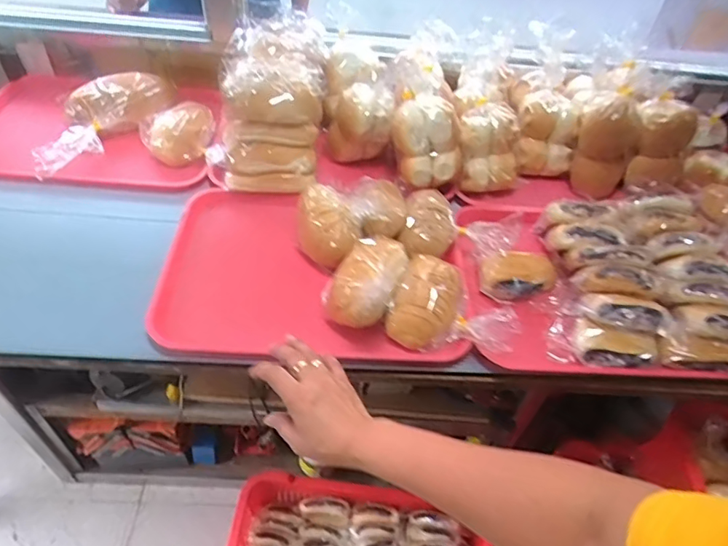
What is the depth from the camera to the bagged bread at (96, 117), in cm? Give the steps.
Opposite edges: (35, 174), (169, 82)
Real size parallel to the image plane ~ 27.6 cm
Size in the image = sqrt((169 - 35)**2 + (174 - 82)**2) = 163 px
Focal length ~ 510 px
Depth = focal length * real size / size in the image = 510 * 27.6 / 163 = 86.4 cm
